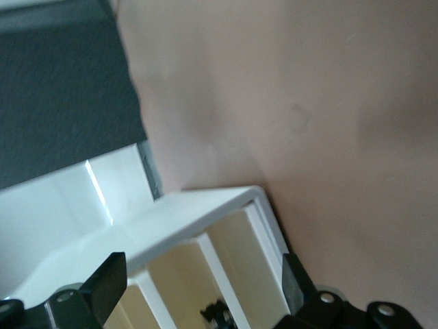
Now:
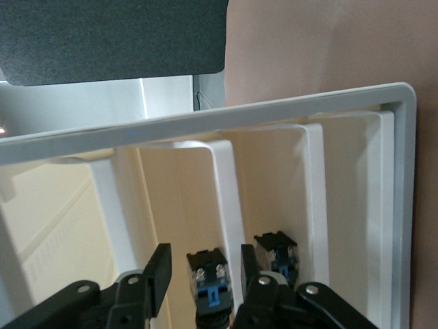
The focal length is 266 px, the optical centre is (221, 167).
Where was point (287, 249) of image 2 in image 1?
[223, 314]
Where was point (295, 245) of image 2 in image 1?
[227, 309]
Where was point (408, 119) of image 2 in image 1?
[263, 205]
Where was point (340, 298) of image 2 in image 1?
on the gripper
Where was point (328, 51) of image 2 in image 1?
[213, 155]
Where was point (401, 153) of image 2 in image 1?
[268, 227]
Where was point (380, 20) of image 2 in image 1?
[231, 141]
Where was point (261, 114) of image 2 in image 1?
[163, 245]
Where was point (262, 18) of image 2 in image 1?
[167, 127]
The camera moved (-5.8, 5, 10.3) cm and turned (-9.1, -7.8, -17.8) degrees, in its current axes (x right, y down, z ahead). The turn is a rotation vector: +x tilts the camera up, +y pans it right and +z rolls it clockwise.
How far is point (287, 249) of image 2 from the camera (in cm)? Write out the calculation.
Match in image 1: (223, 314)
Lens distortion: small
Without the rotation = (223, 314) rotated by (9.1, 7.8, 17.8) degrees = (222, 263)
Shift in x = 222 − 287 = -65 px
Pixels from centre = 222 − 221 = 1 px
Depth = (focal length × move right − pixels from centre × move ahead) ÷ shift = (266 × (-5.8) − 1 × 10.3) ÷ (-65) = (-1542.8 − 10.3) ÷ (-65) = -1553.1 ÷ (-65) = 23.9 cm
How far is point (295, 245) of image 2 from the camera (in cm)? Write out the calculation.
Match in image 1: (227, 309)
Lens distortion: small
Without the rotation = (227, 309) rotated by (9.1, 7.8, 17.8) degrees = (227, 260)
Shift in x = 227 − 295 = -68 px
Pixels from centre = 227 − 221 = 6 px
Depth = (focal length × move right − pixels from centre × move ahead) ÷ shift = (266 × (-5.8) − 6 × 10.3) ÷ (-68) = (-1542.8 − 61.8) ÷ (-68) = -1604.6 ÷ (-68) = 23.6 cm
